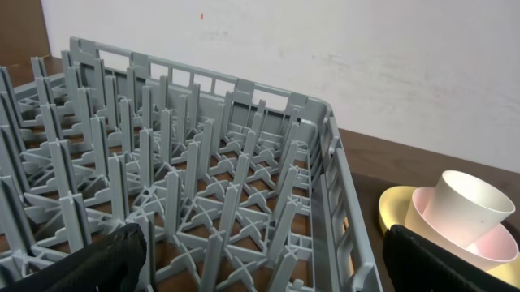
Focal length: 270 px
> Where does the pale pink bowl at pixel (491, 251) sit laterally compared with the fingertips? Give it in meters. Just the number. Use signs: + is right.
+0.272
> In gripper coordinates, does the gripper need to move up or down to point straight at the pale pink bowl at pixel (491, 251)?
down
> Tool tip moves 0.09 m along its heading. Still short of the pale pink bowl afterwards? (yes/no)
Yes
